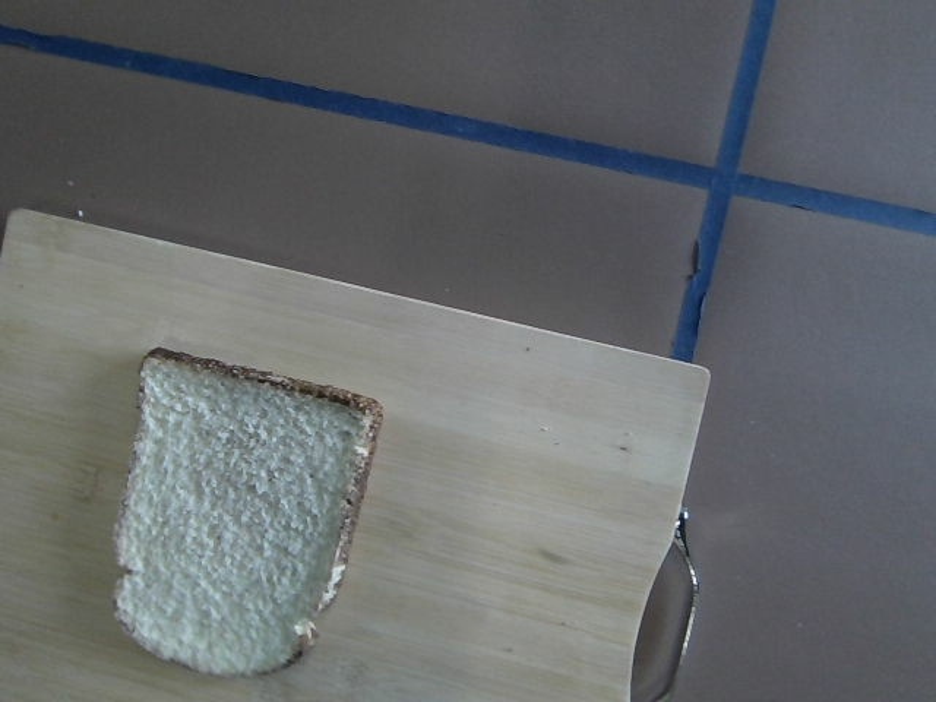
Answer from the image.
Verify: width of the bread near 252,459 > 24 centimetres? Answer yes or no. no
